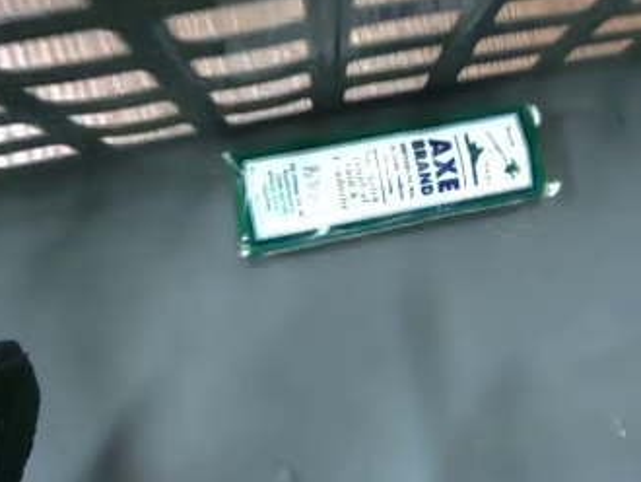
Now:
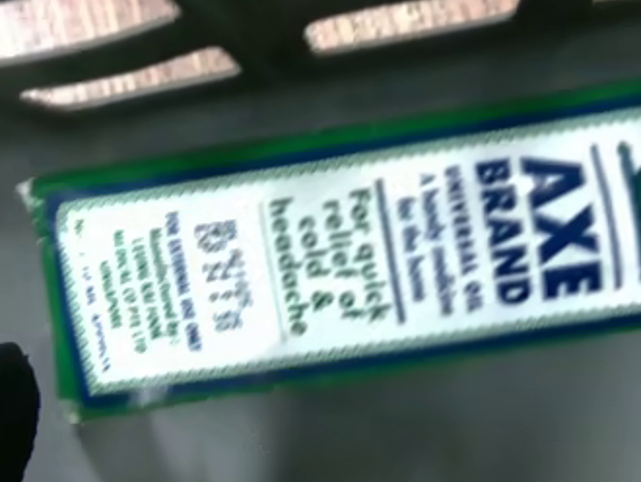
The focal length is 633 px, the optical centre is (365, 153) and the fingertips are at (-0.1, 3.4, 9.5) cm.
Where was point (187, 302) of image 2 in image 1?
[298, 199]
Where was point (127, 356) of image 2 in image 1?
[273, 223]
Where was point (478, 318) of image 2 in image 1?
[414, 200]
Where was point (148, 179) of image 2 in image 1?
[281, 150]
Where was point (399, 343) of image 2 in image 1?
[384, 212]
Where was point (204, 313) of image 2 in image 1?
[305, 203]
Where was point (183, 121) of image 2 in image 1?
[273, 124]
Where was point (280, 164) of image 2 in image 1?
[336, 142]
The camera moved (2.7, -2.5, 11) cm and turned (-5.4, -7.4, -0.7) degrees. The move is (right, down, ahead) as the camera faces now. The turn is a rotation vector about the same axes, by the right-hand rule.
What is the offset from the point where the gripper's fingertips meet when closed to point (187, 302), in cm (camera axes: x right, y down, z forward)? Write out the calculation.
Match in image 1: (298, 199)
Lens distortion: small
Corrected for the turn = (298, 199) rotated by (5.4, 7.4, 0.7) degrees = (380, 139)
Disparity in x = 380 - 187 = 193 px
Pixels from centre = 380 - 365 = 15 px
Depth = (focal length * move right - pixels from centre * move ahead) / disparity = (633 * 2.7 - 15 * 11) / 193 = (1709.1 - 165) / 193 = 1544.1 / 193 = 8.0 cm
Right of the camera = (x - centre x) * depth / focal length = (187 - 365) * 8.0 / 633 = -2.2 cm
Down from the camera = (y - centre y) * depth / focal length = (302 - 153) * 8.0 / 633 = 1.9 cm
From the fingertips = (right, down, depth) - fingertips = (-2.2, 1.9, 8.0) - (-0.1, 3.4, 9.5) = (-2.1, -1.5, -1.5) cm
If I closed now, would that point be between the fingertips? no
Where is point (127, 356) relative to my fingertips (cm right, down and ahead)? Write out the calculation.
Match in image 1: (273, 223)
Lens distortion: small
Corrected for the turn = (273, 223) rotated by (5.4, 7.4, 0.7) degrees = (355, 162)
Disparity in x = 355 - 127 = 228 px
Pixels from centre = 355 - 365 = -10 px
Depth = (focal length * move right - pixels from centre * move ahead) / disparity = (633 * 2.7 - (-10) * 11) / 228 = (1709.1 - (-110)) / 228 = 1819.1 / 228 = 8.0 cm
Right of the camera = (x - centre x) * depth / focal length = (127 - 365) * 8.0 / 633 = -3.0 cm
Down from the camera = (y - centre y) * depth / focal length = (356 - 153) * 8.0 / 633 = 2.6 cm
From the fingertips = (right, down, depth) - fingertips = (-3.0, 2.6, 8.0) - (-0.1, 3.4, 9.5) = (-2.9, -0.8, -1.5) cm
If I closed now, would that point be between the fingertips? maybe
